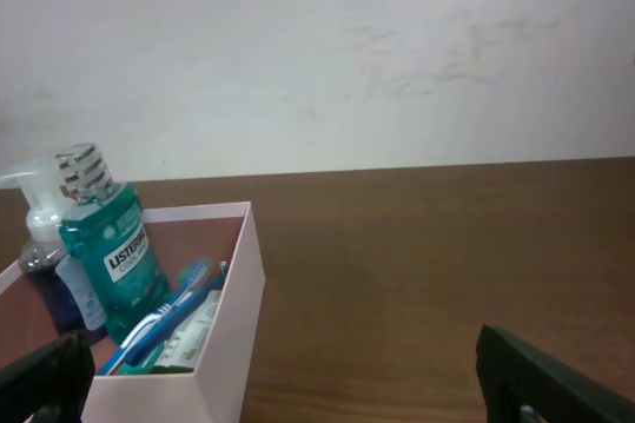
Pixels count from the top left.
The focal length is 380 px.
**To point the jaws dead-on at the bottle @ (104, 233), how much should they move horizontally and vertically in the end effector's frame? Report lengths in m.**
0.133 m left, 0.067 m down

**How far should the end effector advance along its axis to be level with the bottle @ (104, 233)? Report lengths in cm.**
approximately 18.8 cm

